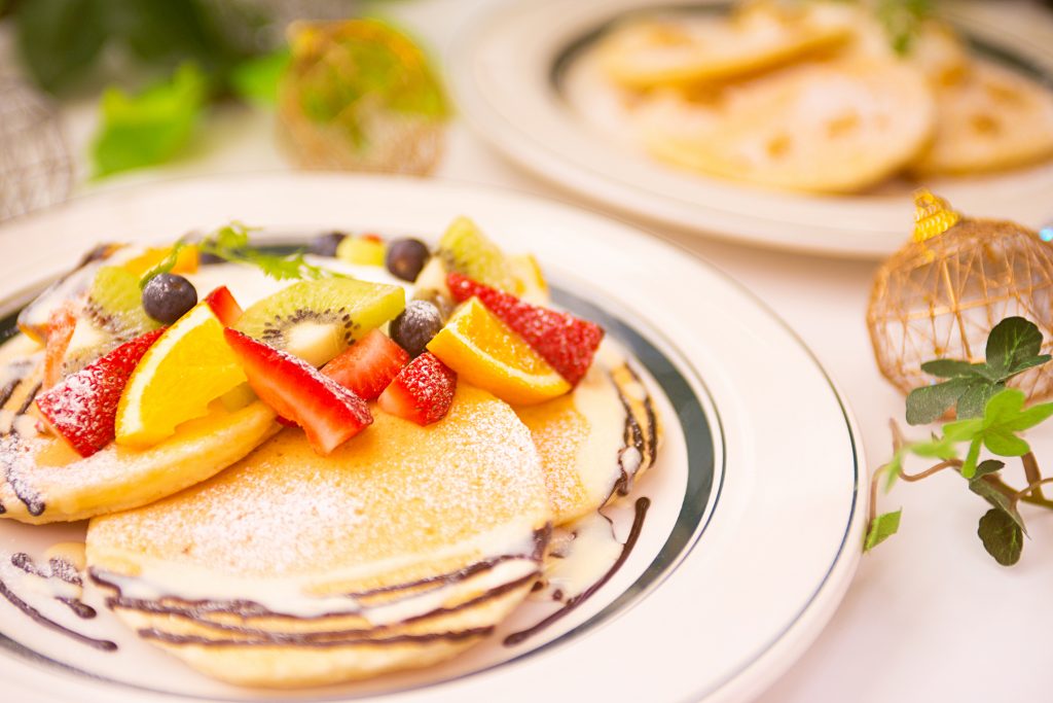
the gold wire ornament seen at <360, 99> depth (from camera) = 50cm
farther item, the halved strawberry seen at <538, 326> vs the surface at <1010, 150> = the surface at <1010, 150>
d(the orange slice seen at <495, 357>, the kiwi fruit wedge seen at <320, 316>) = 5cm
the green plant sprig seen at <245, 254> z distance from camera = 41cm
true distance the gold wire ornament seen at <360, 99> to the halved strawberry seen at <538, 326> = 16cm
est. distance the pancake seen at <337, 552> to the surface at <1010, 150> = 31cm
